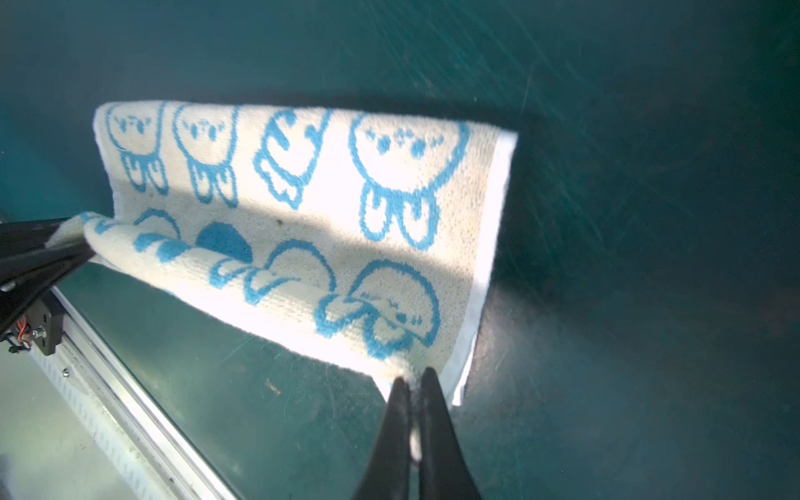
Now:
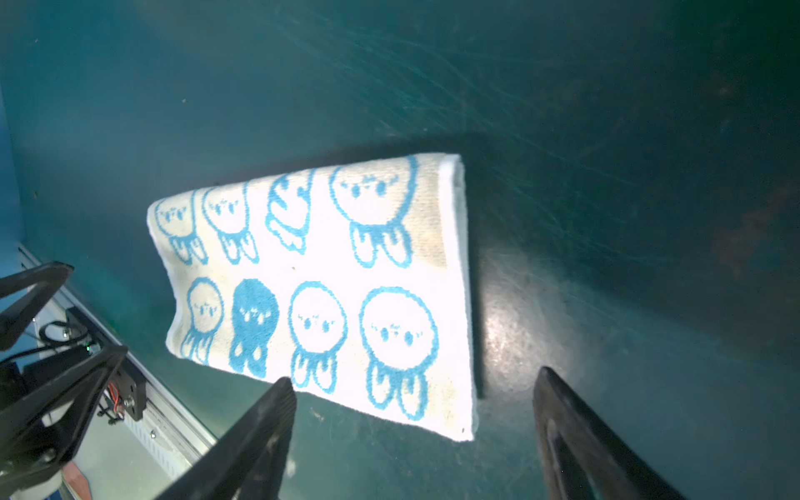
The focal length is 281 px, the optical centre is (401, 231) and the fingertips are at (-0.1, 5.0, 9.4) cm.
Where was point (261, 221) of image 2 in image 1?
[248, 157]
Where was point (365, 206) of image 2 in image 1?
[391, 165]
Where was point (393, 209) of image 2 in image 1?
[428, 176]
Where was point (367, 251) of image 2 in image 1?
[377, 220]
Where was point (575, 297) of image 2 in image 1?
[597, 322]
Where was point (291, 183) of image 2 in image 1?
[299, 119]
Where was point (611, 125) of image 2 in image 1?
[693, 147]
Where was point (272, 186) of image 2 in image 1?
[273, 118]
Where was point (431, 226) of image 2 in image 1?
[471, 206]
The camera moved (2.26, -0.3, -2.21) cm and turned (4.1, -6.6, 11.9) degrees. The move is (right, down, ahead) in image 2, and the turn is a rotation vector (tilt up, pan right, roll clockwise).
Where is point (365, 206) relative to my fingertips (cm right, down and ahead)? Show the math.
In image 1: (391, 165)
Lens distortion: small
With the camera's turn undone = (391, 165) rotated by (-4.1, 6.6, -11.9) degrees = (412, 186)
Shift in x = 412 - 365 = 47 px
Pixels from centre = 412 - 401 = 11 px
Depth = (focal length × move right - pixels from centre × move ahead) / shift = (281 × 2.26 - 11 × (-2.21)) / 47 = (635.06 - (-24.31)) / 47 = 659.37 / 47 = 14.0 cm
Right of the camera = (x - centre x) × depth / focal length = (365 - 401) × 14.0 / 281 = -1.8 cm
Down from the camera = (y - centre y) × depth / focal length = (206 - 231) × 14.0 / 281 = -1.2 cm
From the fingertips = (right, down, depth) - fingertips = (-1.8, -1.2, 14.0) - (-0.1, 5.0, 9.4) = (-1.7, -6.2, 4.6) cm
Is that point where the fingertips would close? no
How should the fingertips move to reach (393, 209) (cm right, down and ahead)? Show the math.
In image 1: (428, 176)
Lens distortion: small
With the camera's turn undone = (428, 176) rotated by (-4.1, 6.6, -11.9) degrees = (450, 188)
Shift in x = 450 - 393 = 57 px
Pixels from centre = 450 - 401 = 49 px
Depth = (focal length × move right - pixels from centre × move ahead) / shift = (281 × 2.26 - 49 × (-2.21)) / 57 = (635.06 - (-108.29)) / 57 = 743.35 / 57 = 13.0 cm
Right of the camera = (x - centre x) × depth / focal length = (393 - 401) × 13.0 / 281 = -0.4 cm
Down from the camera = (y - centre y) × depth / focal length = (209 - 231) × 13.0 / 281 = -1.0 cm
From the fingertips = (right, down, depth) - fingertips = (-0.4, -1.0, 13.0) - (-0.1, 5.0, 9.4) = (-0.3, -6.0, 3.6) cm
Is that point where the fingertips would close? no
